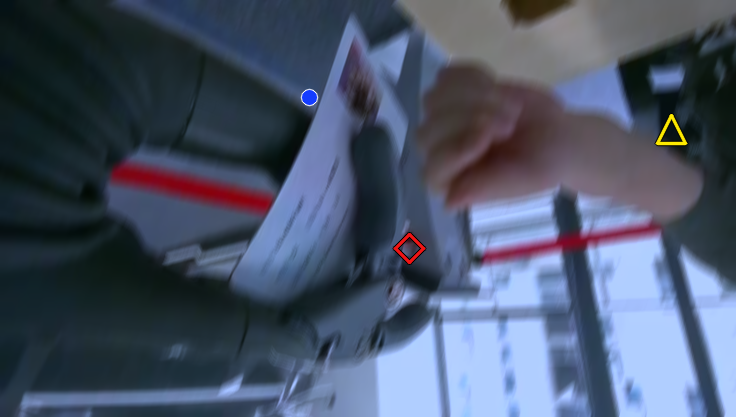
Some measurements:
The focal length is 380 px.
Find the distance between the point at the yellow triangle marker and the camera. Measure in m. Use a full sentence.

Seen from the camera, the point at the yellow triangle marker lies at a depth of 0.97 m.

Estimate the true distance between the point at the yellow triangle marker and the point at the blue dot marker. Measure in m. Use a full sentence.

A straight line from the point at the yellow triangle marker to the point at the blue dot marker would be 1.43 m long.

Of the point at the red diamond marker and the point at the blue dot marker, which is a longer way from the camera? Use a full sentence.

Of the point at the red diamond marker and the point at the blue dot marker, the camera is farther from the point at the blue dot marker.

